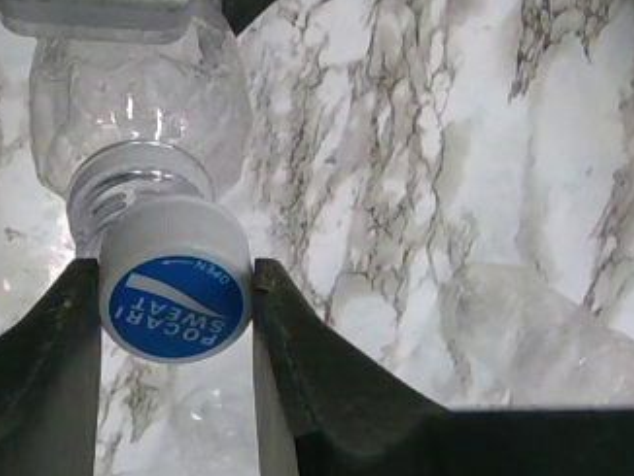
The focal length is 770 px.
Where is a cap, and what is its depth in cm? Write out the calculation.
Pixel: (174, 257)
Edges: (175, 197), (175, 362)
Apparent span = 362 − 197 = 165 px
True span ≈ 3.1 cm
Distance from the camera = focal length × true span ÷ apparent span = 770 × 3.1 ÷ 165 = 14.5 cm
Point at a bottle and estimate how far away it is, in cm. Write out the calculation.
Pixel: (139, 127)
Edges: (67, 210), (240, 173)
Apparent span = √((240 − 67)² + (210 − 173)²) = 177 px
True span ≈ 4.1 cm
Distance from the camera = focal length × true span ÷ apparent span = 770 × 4.1 ÷ 177 = 17.8 cm
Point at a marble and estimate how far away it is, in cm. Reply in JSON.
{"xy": [454, 102], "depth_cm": 45.1}
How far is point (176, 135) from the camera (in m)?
0.17
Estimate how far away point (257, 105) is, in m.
0.42
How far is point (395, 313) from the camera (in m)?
0.48
